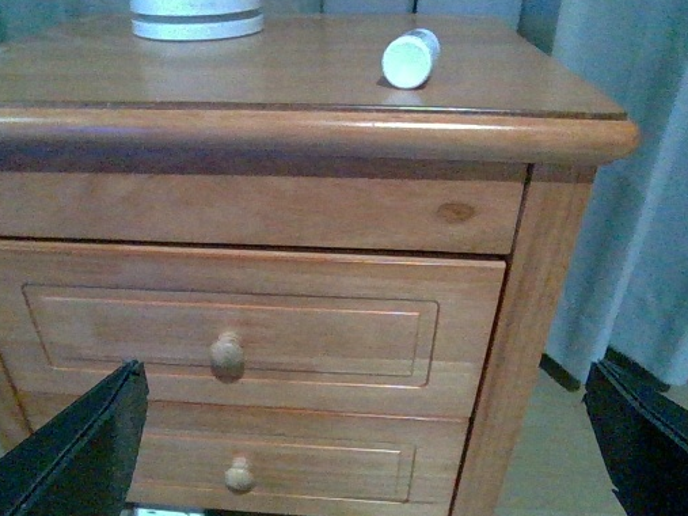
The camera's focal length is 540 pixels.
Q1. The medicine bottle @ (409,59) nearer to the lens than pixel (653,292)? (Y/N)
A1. Y.

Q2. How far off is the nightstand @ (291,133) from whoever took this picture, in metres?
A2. About 0.302 metres.

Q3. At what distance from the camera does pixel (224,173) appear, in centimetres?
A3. About 32.7 centimetres.

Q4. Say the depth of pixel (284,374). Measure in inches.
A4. About 16.4 inches.

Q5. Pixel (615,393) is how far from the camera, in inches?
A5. About 3.7 inches.

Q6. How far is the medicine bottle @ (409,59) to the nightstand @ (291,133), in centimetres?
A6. About 8.9 centimetres.

